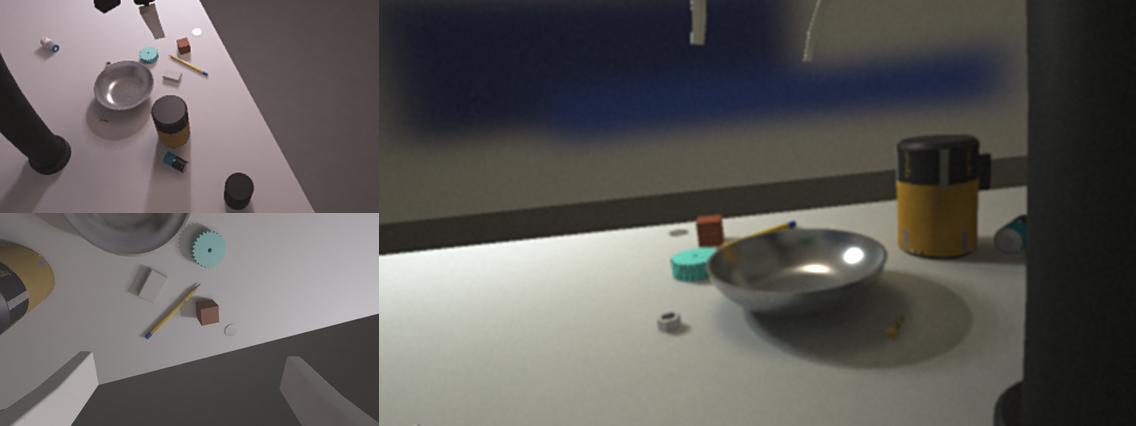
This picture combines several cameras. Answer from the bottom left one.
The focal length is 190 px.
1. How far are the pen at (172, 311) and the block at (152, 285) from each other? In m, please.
0.054 m
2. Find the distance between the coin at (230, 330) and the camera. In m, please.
0.355 m
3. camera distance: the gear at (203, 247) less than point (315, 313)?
Yes
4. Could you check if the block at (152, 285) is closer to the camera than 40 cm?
Yes
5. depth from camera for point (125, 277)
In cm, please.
27.2 cm
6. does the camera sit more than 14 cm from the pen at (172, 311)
Yes
